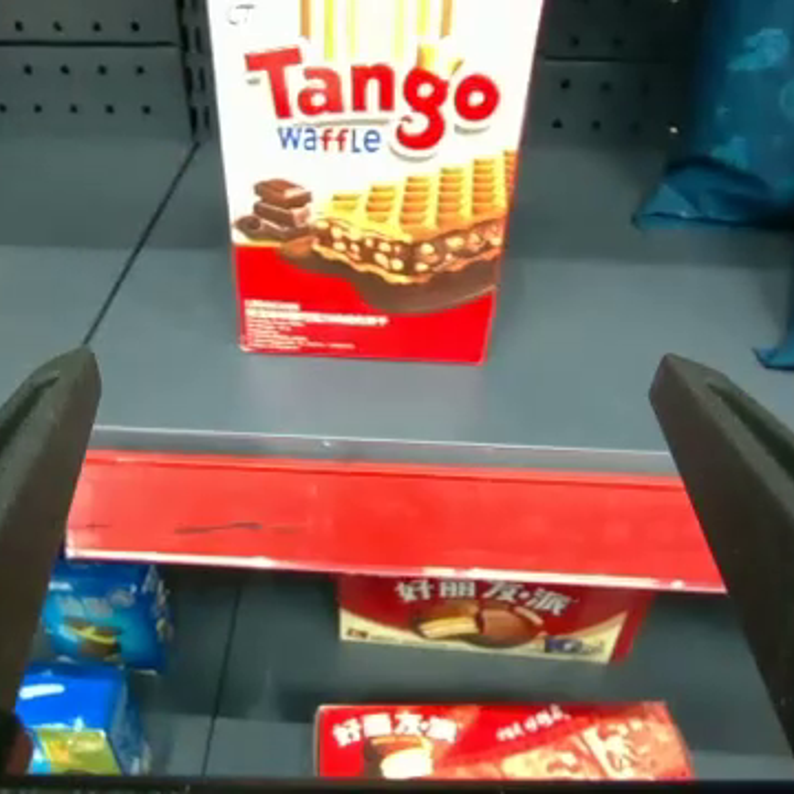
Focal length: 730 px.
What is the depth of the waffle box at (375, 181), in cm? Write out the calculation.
Real size ≈ 10.7 cm
Opposite edges: (226, 181), (514, 181)
Size in the image = 514 - 226 = 288 px
Distance = focal length · real size / size in the image = 730 · 10.7 / 288 = 27.1 cm
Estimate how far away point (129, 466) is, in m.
0.256
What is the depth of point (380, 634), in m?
0.640
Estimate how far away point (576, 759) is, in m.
0.460
